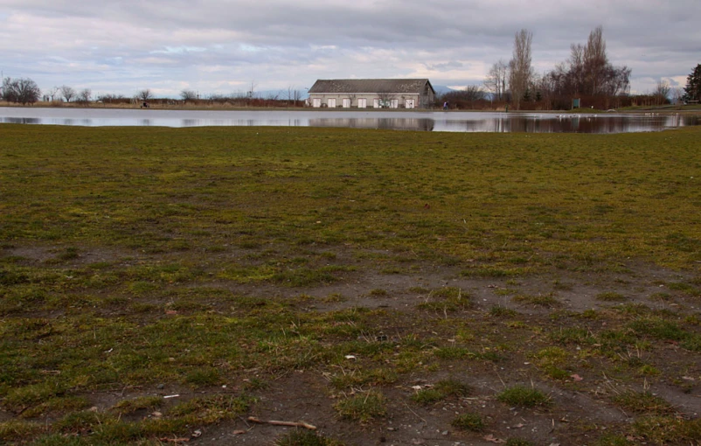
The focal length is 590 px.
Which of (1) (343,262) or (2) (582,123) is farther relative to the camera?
(2) (582,123)

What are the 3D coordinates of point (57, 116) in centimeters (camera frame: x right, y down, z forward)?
(-2365, -857, 4791)

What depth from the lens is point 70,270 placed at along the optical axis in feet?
20.5

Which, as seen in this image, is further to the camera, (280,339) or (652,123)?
(652,123)

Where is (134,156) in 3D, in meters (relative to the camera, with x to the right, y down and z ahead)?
(-6.53, -2.02, 17.92)

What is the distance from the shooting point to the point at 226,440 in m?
3.21

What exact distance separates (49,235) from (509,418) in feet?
21.4

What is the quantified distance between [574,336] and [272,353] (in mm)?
2346

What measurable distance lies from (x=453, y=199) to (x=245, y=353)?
24.5 ft

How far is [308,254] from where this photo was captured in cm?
716

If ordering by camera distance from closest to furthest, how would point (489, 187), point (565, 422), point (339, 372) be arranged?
point (565, 422) → point (339, 372) → point (489, 187)

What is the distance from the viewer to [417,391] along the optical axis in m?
3.74

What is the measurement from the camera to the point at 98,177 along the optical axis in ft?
44.0

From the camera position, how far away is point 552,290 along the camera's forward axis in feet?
19.2

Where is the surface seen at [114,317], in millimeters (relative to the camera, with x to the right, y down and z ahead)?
(-1961, 790, 4945)

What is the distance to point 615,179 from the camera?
13883mm

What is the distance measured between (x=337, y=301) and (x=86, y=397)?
96.1 inches

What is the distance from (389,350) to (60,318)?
2733mm

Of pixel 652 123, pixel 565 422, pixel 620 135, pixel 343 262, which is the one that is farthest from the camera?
pixel 652 123

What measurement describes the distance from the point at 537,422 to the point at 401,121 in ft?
149

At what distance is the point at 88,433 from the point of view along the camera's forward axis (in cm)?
322

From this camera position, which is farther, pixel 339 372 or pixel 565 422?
pixel 339 372

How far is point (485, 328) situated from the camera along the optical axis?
16.0 ft
